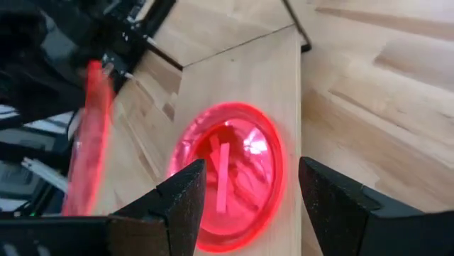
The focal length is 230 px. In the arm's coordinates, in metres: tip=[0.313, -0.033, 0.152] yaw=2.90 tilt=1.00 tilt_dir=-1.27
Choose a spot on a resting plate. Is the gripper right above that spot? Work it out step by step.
Resting plate: pixel (227, 171)
Going straight down, the gripper lands at: (344, 203)
Gap right in the image: about -0.098 m
Gap up in the image: about 0.036 m
Image right, in the arm's axes = (cos(yaw), sin(yaw)) = (cos(2.90), sin(2.90)) = (-0.971, 0.239)
Image up, in the arm's axes = (-sin(yaw), cos(yaw)) = (-0.239, -0.971)
Move = gap right * image right + gap up * image up = -0.098 * (-0.971, 0.239) + 0.036 * (-0.239, -0.971) = (0.087, -0.058) m
New position = tip + move = (0.313, -0.033) + (0.087, -0.058) = (0.400, -0.091) m
Length of the move = sqrt(0.087^2 + (-0.058)^2) = 0.105 m
Lined up (within 0.02 m)? 0.105 >= 0.02, so no
